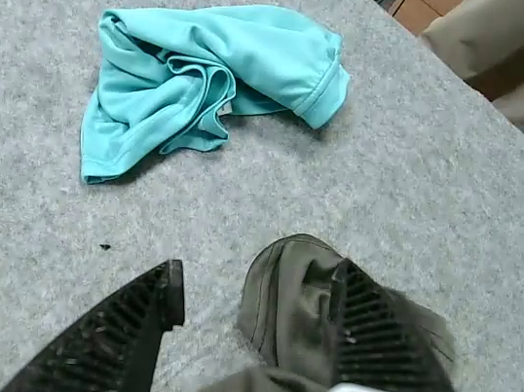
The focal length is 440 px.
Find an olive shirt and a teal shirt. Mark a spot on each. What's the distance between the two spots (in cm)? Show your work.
Olive shirt: pixel (300, 293), depth ≈ 25.9 cm
Teal shirt: pixel (204, 68), depth ≈ 31.1 cm
Difference in the image plane ≈ 15.7 cm
Depth difference = 31.1 − 25.9 = 5.2 cm
Total distance = √(difference in the image plane² + depth difference²) = √(15.7² + 5.2²) = 16.5 cm
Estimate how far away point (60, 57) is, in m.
0.345
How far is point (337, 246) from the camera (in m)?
0.310
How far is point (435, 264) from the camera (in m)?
0.318
